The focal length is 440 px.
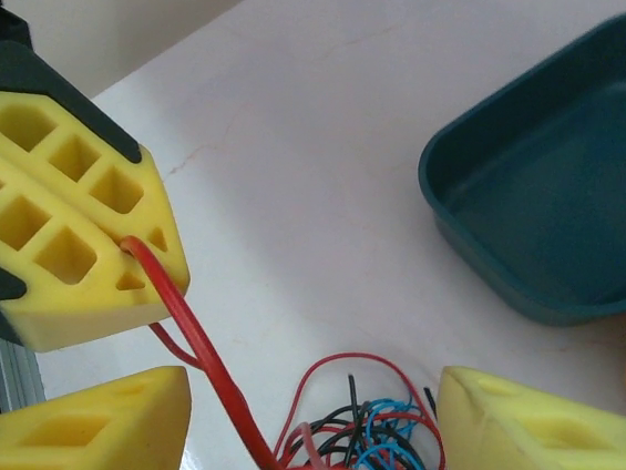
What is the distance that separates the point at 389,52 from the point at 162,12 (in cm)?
33.8

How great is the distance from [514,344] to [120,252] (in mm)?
276

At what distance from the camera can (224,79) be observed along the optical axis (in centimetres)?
50.7

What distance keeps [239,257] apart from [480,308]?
0.200 metres

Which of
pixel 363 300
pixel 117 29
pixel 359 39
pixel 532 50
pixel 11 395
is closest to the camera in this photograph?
pixel 363 300

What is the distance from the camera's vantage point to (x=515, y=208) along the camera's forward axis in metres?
0.339

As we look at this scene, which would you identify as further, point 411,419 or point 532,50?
point 532,50

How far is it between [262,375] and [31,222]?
0.258m

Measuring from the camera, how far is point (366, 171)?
0.394m

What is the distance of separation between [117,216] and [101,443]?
0.057 metres

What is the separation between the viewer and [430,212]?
359mm

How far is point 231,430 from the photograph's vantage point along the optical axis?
0.314m

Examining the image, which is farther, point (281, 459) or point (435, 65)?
point (435, 65)

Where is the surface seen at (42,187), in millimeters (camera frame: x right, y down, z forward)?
(-59, -10, 94)

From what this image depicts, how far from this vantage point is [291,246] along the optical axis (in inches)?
14.81

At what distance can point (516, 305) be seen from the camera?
0.924 feet

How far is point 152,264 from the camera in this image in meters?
0.093

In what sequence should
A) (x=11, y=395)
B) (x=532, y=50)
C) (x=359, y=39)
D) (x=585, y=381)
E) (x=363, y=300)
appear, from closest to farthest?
(x=585, y=381) < (x=363, y=300) < (x=11, y=395) < (x=532, y=50) < (x=359, y=39)

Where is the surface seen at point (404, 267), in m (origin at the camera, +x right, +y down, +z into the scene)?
(0.072, 0.025, 0.341)

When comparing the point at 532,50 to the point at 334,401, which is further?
the point at 532,50

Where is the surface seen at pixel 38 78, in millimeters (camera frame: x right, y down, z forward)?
(-65, -37, 101)

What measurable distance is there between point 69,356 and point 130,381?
35.4 cm

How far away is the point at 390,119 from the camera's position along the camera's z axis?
0.416 meters
